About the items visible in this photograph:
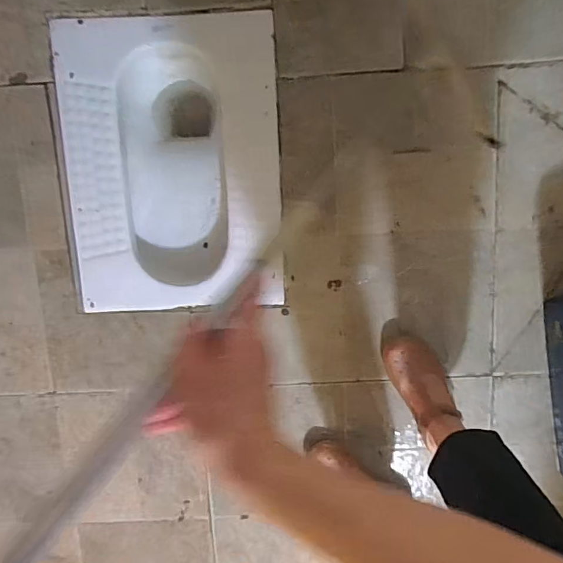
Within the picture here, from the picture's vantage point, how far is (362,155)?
33.38 inches

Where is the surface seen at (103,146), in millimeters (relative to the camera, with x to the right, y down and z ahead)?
(-326, -248, 863)

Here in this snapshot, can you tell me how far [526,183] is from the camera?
2.767ft

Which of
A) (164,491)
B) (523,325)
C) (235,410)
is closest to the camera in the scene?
(235,410)

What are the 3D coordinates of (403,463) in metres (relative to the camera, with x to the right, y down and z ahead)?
(0.255, 0.378, 0.947)

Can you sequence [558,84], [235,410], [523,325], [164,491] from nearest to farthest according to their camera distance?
[235,410]
[558,84]
[523,325]
[164,491]

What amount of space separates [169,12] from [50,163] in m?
0.348

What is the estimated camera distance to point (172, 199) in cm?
95.4

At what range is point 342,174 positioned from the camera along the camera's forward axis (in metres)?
0.857

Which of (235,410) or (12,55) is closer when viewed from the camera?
(235,410)

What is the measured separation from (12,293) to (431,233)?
822 mm

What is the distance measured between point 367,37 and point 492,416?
2.503 feet

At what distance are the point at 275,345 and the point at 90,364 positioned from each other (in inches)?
14.79

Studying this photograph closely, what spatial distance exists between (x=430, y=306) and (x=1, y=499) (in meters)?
0.995

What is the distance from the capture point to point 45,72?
2.794ft

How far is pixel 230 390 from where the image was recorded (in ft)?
1.003

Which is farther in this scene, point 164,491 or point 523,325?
point 164,491

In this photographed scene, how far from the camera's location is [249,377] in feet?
1.030

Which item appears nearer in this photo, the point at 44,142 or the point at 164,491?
the point at 44,142

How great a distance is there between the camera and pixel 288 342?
0.922 m

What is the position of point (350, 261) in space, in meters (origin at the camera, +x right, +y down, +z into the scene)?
(0.135, -0.039, 0.891)

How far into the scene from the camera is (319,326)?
0.916 metres

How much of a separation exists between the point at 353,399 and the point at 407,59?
652mm
